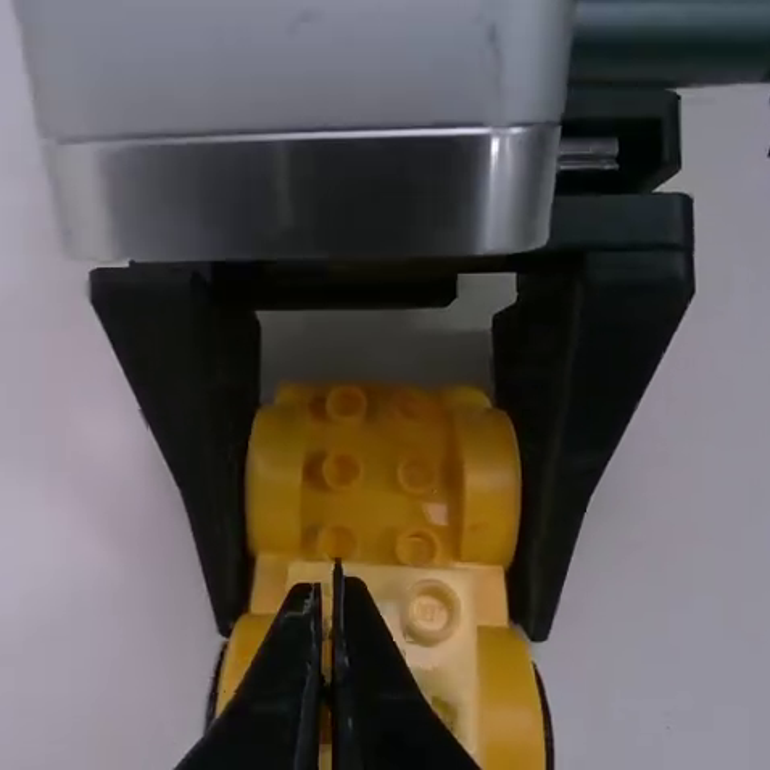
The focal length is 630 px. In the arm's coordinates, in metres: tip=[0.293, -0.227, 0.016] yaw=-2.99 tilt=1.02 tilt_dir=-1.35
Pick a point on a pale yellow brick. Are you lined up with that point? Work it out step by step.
Pale yellow brick: pixel (427, 604)
Where the gripper would land if it went straight down: (349, 672)
Gap right in the image ≈ 0.017 m
Gap up in the image ≈ 0.006 m
Image right, in the arm's axes = (cos(yaw), sin(yaw)) = (cos(-2.99), sin(-2.99)) = (-0.989, -0.151)
Image up, in the arm's axes = (-sin(yaw), cos(yaw)) = (0.151, -0.989)
Move = gap right × image right + gap up × image up = 0.017 × (-0.989, -0.151) + 0.006 × (0.151, -0.989) = (-0.016, -0.009) m
Target = tip + move = (0.293, -0.227) + (-0.016, -0.009) = (0.277, -0.236) m
Length of the move = √((-0.016)² + (-0.009)²) = 0.018 m
Lined up (within 0.02 m)? 0.018 < 0.02, so yes
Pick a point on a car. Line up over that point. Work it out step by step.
Car: pixel (387, 493)
Where the gripper would land if it went straight down: (349, 672)
Gap right in the image ≈ 0.012 m
Gap up in the image ≈ 0.030 m
Image right, in the arm's axes = (cos(yaw), sin(yaw)) = (cos(-2.99), sin(-2.99)) = (-0.989, -0.151)
Image up, in the arm's axes = (-sin(yaw), cos(yaw)) = (0.151, -0.989)
Move = gap right × image right + gap up × image up = 0.012 × (-0.989, -0.151) + 0.030 × (0.151, -0.989) = (-0.007, -0.031) m
Target = tip + move = (0.293, -0.227) + (-0.007, -0.031) = (0.286, -0.258) m
Length of the move = √((-0.007)² + (-0.031)²) = 0.032 m
Lined up already (within 0.02 m)? 0.032 ≥ 0.02, so no
